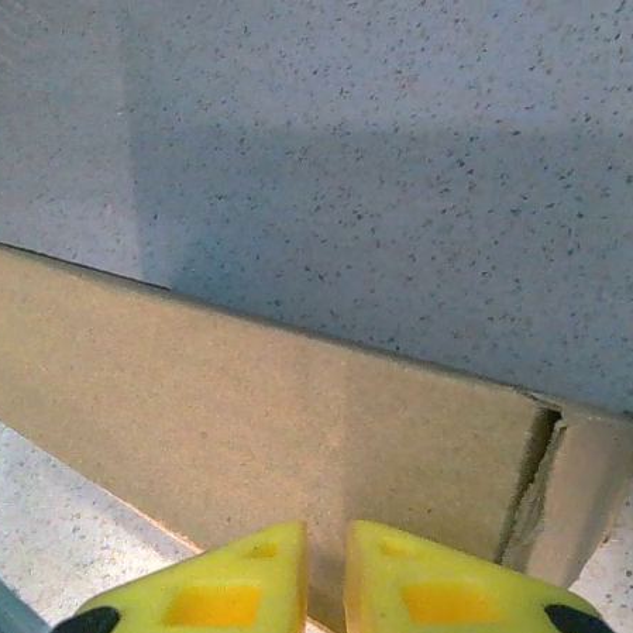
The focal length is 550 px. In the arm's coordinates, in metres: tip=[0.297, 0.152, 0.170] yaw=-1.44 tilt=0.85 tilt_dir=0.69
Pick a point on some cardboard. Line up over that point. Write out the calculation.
Cardboard: at (229, 423)
Where the gripper would land: (345, 545)
Error right in the picture ≈ -0.026 m
Error up in the picture ≈ 0.023 m
Picture right, in the arm's axes = (cos(yaw), sin(yaw)) = (cos(-1.44), sin(-1.44)) = (0.130, -0.991)
Picture up, in the arm's axes = (-sin(yaw), cos(yaw)) = (0.991, 0.130)
Move = error right × picture right + error up × picture up = -0.026 × (0.130, -0.991) + 0.023 × (0.991, 0.130) = (0.019, 0.029) m
Target = tip + move = (0.297, 0.152) + (0.019, 0.029) = (0.316, 0.181) m
Length of the move = √(0.019² + 0.029²) = 0.035 m
Already lined up (within 0.02 m)? 0.035 ≥ 0.02, so no
